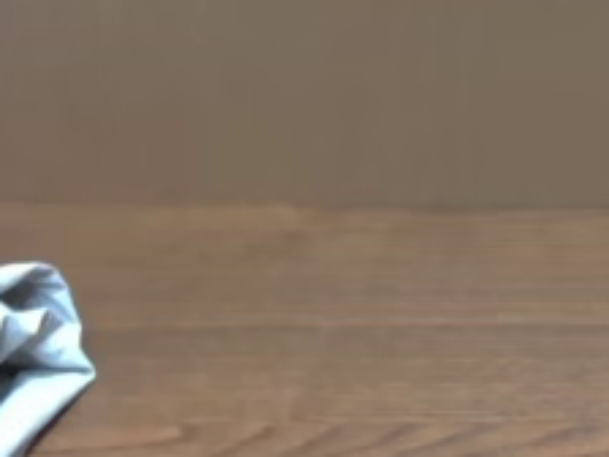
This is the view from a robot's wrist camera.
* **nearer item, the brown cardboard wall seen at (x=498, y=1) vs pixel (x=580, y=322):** pixel (x=580, y=322)
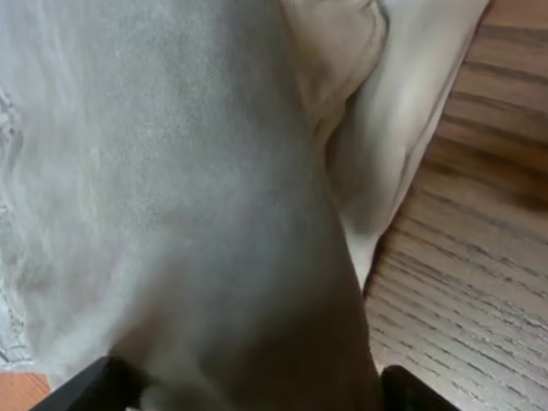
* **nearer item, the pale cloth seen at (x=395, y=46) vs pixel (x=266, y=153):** pixel (x=266, y=153)
